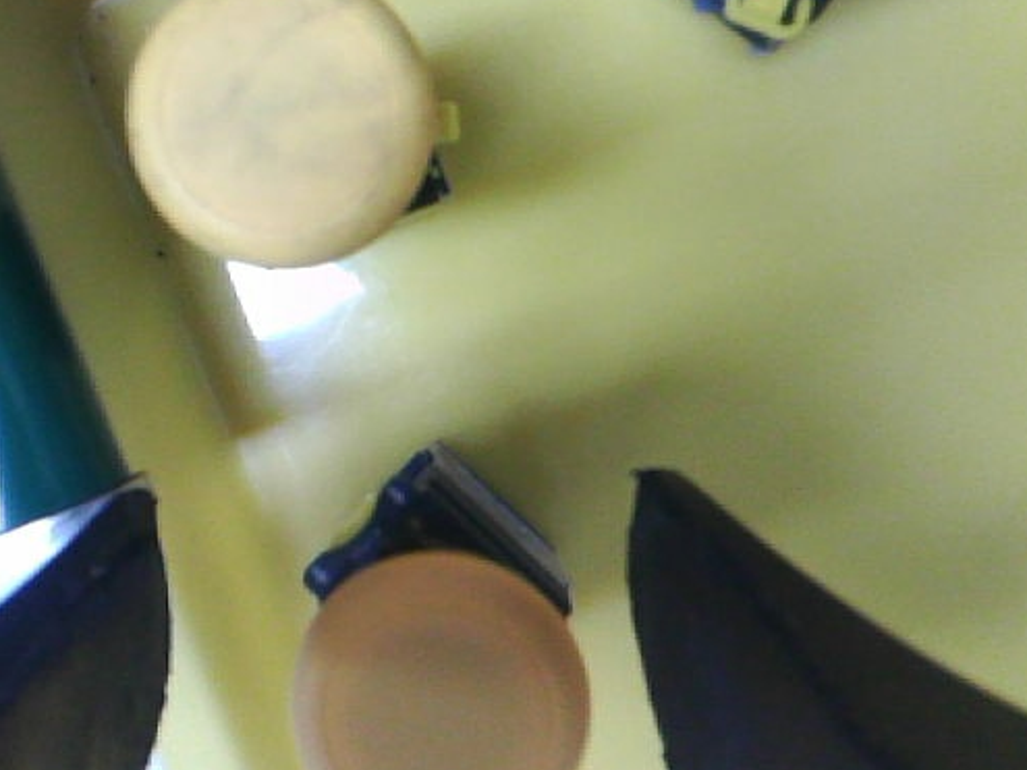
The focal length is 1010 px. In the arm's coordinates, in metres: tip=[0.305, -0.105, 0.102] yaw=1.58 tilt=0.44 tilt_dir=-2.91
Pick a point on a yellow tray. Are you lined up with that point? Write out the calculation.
Yellow tray: at (764, 275)
Spot straight below the gripper: (434, 498)
Gap right in the image ~ 0.064 m
Gap up in the image ~ 0.036 m
Image right, in the arm's axes = (cos(yaw), sin(yaw)) = (cos(1.58), sin(1.58)) = (-0.009, 1.000)
Image up, in the arm's axes = (-sin(yaw), cos(yaw)) = (-1.000, -0.009)
Move = gap right * image right + gap up * image up = 0.064 * (-0.009, 1.000) + 0.036 * (-1.000, -0.009) = (-0.037, 0.064) m
Target = tip + move = (0.305, -0.105) + (-0.037, 0.064) = (0.268, -0.041) m
Length of the move = sqrt((-0.037)**2 + 0.064**2) = 0.074 m
Lined up (within 0.02 m)? 0.074 >= 0.02, so no
